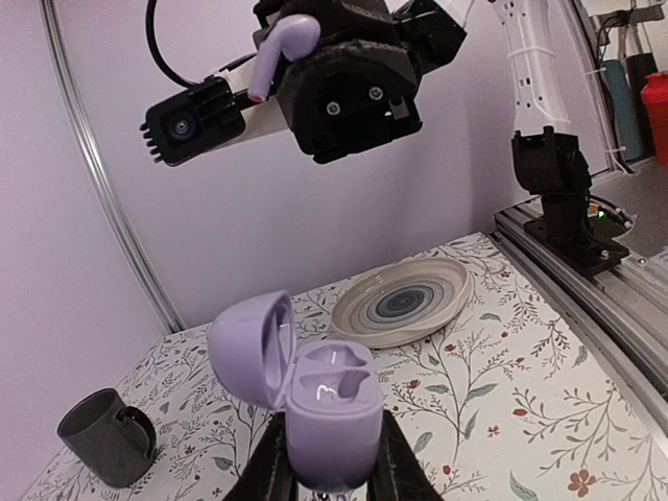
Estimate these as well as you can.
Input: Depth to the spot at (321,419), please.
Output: 6.1 cm
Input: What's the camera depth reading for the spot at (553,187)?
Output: 35.9 cm
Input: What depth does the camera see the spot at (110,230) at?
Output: 68.7 cm
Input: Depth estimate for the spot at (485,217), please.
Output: 62.4 cm
